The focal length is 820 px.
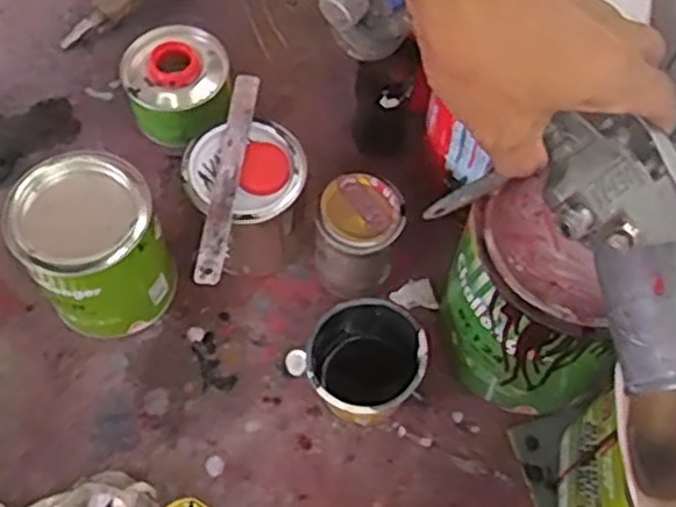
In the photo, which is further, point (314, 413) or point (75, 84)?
point (75, 84)

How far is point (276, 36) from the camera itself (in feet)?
2.913

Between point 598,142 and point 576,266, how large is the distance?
200 millimetres

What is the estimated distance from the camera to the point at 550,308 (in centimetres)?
54.9

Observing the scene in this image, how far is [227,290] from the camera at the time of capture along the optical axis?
29.65 inches

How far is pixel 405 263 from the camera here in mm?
774

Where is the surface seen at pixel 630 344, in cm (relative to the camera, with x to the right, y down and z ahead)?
(16.0, 5.0, 43.9)

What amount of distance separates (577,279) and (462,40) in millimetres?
300

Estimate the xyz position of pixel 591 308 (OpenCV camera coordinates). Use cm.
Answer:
(17.3, 3.8, 54.8)

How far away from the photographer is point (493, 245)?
0.565 m

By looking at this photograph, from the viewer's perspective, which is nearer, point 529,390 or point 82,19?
point 529,390

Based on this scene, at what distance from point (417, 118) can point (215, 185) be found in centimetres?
23.6

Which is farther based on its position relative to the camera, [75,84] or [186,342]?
[75,84]

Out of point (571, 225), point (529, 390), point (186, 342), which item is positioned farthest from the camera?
point (186, 342)

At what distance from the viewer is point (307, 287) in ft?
2.475

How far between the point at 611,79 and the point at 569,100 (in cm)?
2.0

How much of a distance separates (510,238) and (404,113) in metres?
0.263

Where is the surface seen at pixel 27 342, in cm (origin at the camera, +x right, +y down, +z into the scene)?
(-26.9, 7.7, 72.1)

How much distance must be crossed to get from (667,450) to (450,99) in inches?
13.74

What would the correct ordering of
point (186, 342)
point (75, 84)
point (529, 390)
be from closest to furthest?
point (529, 390), point (186, 342), point (75, 84)

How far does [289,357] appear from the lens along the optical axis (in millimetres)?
711

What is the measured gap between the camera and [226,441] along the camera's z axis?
0.696 metres

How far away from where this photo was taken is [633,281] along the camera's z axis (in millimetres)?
435
